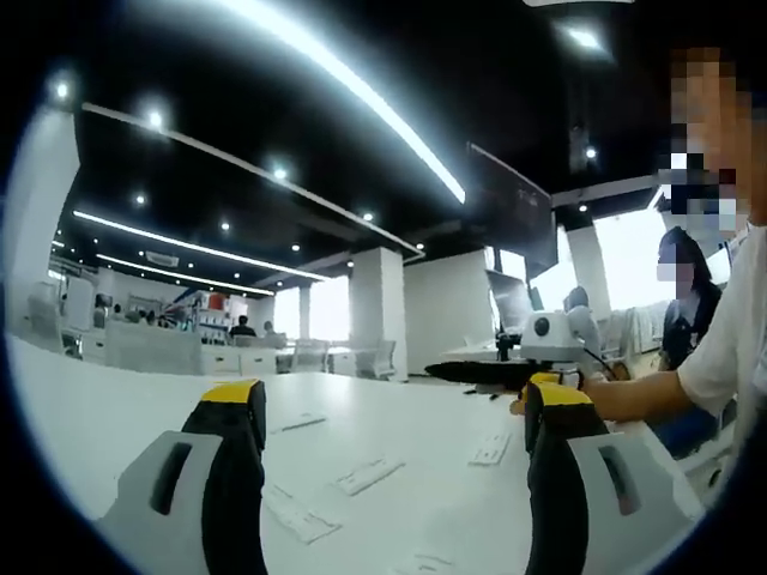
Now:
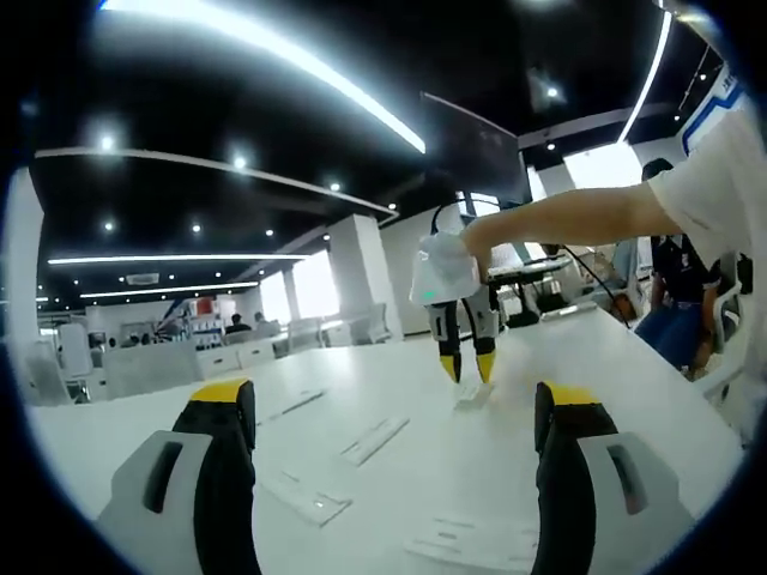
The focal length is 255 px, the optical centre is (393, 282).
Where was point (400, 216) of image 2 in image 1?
[426, 257]
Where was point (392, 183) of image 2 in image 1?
[424, 224]
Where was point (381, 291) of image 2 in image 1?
[394, 329]
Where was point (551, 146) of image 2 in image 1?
[583, 208]
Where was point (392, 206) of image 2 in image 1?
[420, 246]
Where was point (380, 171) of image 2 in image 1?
[414, 210]
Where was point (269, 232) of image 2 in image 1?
[295, 247]
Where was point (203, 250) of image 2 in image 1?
[226, 248]
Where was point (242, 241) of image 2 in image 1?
[267, 249]
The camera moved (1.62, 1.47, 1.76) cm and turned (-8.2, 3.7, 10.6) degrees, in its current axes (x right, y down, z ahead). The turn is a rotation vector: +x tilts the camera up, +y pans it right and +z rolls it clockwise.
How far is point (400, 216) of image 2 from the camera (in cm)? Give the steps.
Match in image 1: (426, 257)
Lens distortion: small
Without the rotation = (426, 257) rotated by (8.2, -3.7, -10.6) degrees = (401, 216)
Parallax in x = 401 − 400 = 1 px, too small to triangulate
Depth by eye ≈ 526.5 cm
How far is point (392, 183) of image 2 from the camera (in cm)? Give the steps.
Match in image 1: (424, 224)
Lens distortion: small
Without the rotation = (424, 224) rotated by (8.2, -3.7, -10.6) degrees = (393, 181)
Parallax in y = 181 − 183 = -2 px, too small to triangulate
Depth by eye ≈ 400.6 cm
